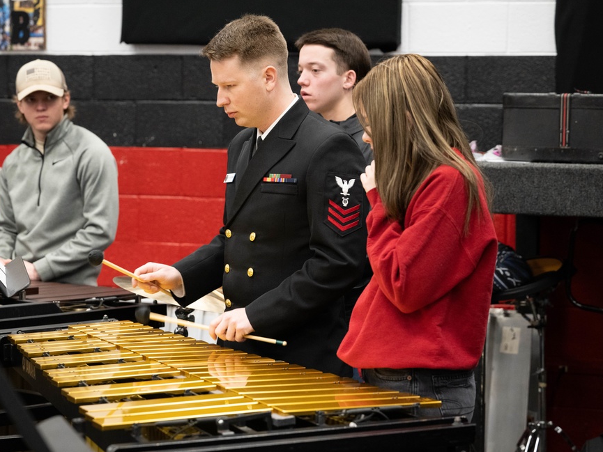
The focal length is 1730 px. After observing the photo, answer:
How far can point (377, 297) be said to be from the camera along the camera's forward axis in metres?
4.15

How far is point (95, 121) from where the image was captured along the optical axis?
9.46 m

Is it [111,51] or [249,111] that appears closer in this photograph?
[249,111]

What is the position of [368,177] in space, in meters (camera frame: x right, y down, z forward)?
(0.17, -0.12, 4.34)

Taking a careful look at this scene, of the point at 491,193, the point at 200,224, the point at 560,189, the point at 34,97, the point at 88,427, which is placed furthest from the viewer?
the point at 200,224

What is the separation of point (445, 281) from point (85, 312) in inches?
78.0

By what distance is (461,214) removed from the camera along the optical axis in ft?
13.1

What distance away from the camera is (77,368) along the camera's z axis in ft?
13.7

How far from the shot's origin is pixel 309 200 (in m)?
4.64

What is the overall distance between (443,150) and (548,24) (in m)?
4.33

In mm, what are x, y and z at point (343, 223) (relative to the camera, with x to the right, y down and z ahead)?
(110, -7, 4548)

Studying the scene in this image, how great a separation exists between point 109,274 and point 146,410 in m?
6.20

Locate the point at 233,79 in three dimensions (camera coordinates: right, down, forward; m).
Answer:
(-0.19, -0.41, 4.80)

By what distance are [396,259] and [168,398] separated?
0.62 meters

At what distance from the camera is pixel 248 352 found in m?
4.75

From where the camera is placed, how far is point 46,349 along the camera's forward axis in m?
4.57

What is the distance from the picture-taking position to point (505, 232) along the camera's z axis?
8.51 metres

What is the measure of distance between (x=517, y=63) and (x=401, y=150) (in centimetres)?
437

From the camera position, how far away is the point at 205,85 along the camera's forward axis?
9165 millimetres

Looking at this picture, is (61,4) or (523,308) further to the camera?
(61,4)

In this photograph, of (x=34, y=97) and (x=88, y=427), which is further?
(x=34, y=97)

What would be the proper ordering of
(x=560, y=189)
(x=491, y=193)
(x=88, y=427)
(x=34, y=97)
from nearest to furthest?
(x=88, y=427) < (x=491, y=193) < (x=560, y=189) < (x=34, y=97)

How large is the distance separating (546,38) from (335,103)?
176 cm
